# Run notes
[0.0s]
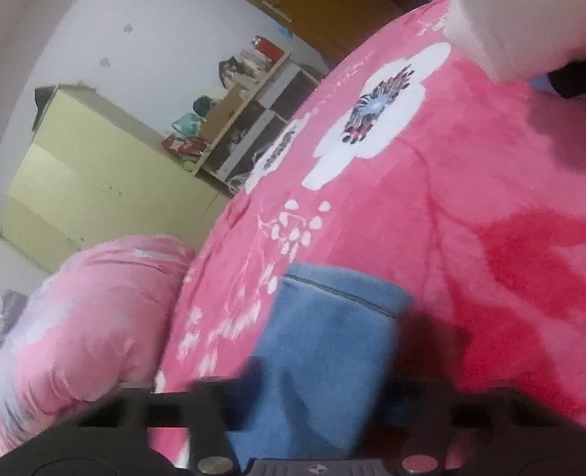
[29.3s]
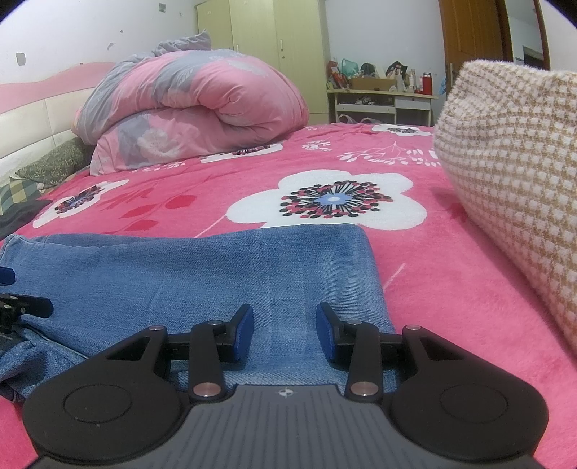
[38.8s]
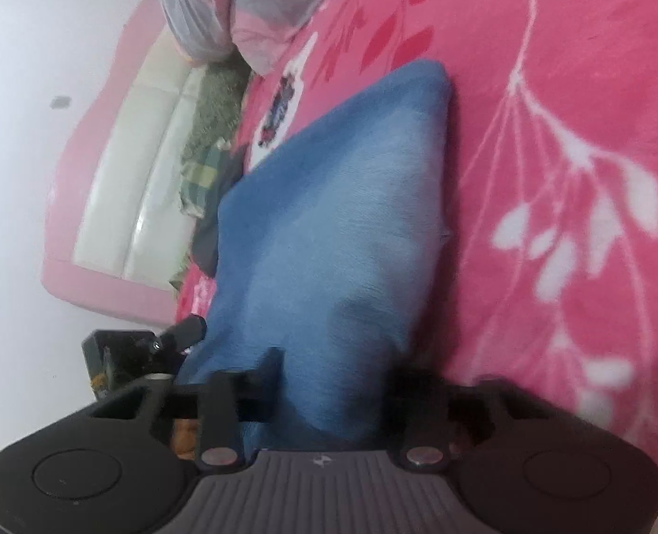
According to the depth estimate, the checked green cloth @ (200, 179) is 87.8 centimetres from the camera.
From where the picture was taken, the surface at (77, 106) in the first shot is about 154.6 centimetres away.
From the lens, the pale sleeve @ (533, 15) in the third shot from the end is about 7.0 centimetres away.
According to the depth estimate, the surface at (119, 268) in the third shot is 94.8 centimetres from the camera.
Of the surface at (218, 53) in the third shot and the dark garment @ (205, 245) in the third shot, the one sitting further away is the surface at (218, 53) in the third shot.
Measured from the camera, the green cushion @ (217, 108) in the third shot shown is 84.3 centimetres away.
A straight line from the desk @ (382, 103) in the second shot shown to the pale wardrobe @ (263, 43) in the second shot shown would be 104.1 centimetres long.
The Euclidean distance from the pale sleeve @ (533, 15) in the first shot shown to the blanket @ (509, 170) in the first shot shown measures 7.2 centimetres.
